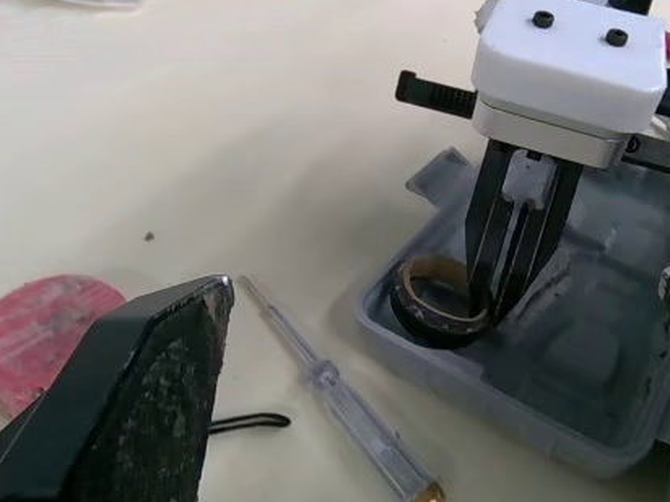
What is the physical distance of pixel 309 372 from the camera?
23.8cm

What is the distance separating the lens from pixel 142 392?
0.229 ft

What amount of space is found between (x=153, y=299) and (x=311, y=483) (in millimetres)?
140

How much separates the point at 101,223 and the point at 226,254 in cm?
6.3

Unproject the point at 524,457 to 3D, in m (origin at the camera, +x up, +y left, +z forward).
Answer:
(-0.070, -0.064, 0.213)

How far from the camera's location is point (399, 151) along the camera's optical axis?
34.8cm

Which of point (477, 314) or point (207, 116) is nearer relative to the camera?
point (477, 314)

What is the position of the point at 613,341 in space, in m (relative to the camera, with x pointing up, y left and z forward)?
(-0.035, -0.108, 0.239)

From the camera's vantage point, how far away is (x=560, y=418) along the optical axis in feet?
0.70

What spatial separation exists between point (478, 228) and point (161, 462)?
0.17 meters

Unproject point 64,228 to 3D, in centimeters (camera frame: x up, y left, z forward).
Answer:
(1.0, 12.1, 29.9)

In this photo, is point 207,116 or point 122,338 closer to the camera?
point 122,338

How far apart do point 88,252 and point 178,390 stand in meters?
0.23

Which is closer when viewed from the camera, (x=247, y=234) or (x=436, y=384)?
(x=436, y=384)

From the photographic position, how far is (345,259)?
28.2 centimetres

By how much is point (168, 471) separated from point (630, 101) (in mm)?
123

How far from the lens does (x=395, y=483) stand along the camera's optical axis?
0.21 metres

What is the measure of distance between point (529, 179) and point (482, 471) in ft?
0.33

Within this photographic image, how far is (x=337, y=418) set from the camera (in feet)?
0.74

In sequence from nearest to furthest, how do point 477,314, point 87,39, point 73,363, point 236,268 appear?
1. point 73,363
2. point 477,314
3. point 236,268
4. point 87,39

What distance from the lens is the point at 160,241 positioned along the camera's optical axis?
29.3 centimetres

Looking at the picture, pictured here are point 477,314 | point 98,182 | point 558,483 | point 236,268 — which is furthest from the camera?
point 98,182

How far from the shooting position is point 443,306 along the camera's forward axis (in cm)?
25.2
